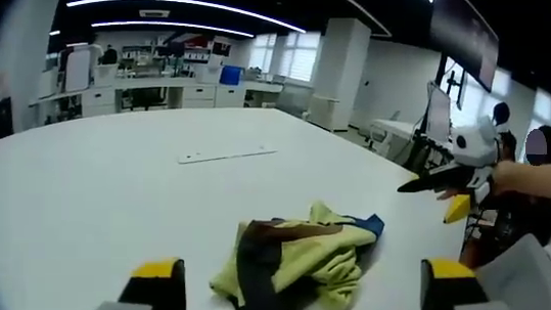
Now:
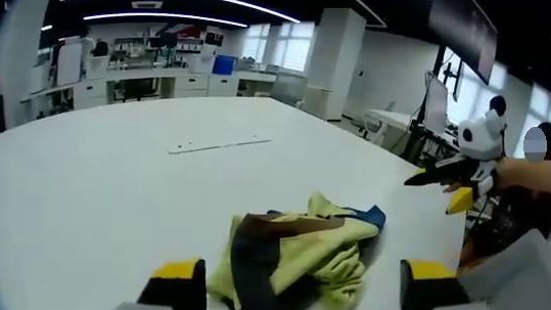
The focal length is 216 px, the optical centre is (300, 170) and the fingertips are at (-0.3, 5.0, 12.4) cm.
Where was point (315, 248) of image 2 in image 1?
[312, 251]
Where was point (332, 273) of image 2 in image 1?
[329, 275]
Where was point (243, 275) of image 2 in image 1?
[247, 275]
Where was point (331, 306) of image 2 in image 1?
[328, 305]
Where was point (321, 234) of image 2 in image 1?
[318, 239]
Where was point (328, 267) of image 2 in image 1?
[325, 269]
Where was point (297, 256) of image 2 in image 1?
[297, 258]
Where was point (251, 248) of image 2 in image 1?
[256, 251]
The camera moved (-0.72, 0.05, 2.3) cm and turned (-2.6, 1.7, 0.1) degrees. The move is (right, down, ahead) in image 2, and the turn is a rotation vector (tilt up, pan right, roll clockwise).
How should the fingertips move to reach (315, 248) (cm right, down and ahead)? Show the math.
In image 1: (312, 251)
Lens distortion: small
Corrected for the turn = (312, 251) rotated by (2.6, -1.7, -0.1) degrees = (306, 240)
Parallax in x = 306 - 315 = -9 px, too small to triangulate
Depth ~ 20.7 cm
Right of the camera ~ 1.5 cm
Down from the camera ~ 7.8 cm
From the fingertips = (right, down, depth) - fingertips = (1.5, 7.8, 20.7) - (-0.3, 5.0, 12.4) = (1.8, 2.8, 8.3) cm
Between the fingers? no
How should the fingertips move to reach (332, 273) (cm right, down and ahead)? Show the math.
In image 1: (329, 275)
Lens distortion: small
Corrected for the turn = (329, 275) rotated by (2.6, -1.7, -0.1) degrees = (322, 263)
Parallax in x = 322 - 332 = -10 px
Pixels from centre = 322 - 300 = 22 px
Depth = (focal length * move right - pixels from centre * move ahead) / parallax = (216 * (-0.72) - 22 * 2.3) / (-10) = (-155.52 - 50.6) / (-10) = -206.12 / (-10) = 20.6 cm
Right of the camera ~ 3.4 cm
Down from the camera ~ 10.7 cm
From the fingertips = (right, down, depth) - fingertips = (3.4, 10.7, 20.6) - (-0.3, 5.0, 12.4) = (3.7, 5.7, 8.2) cm
Between the fingers? no
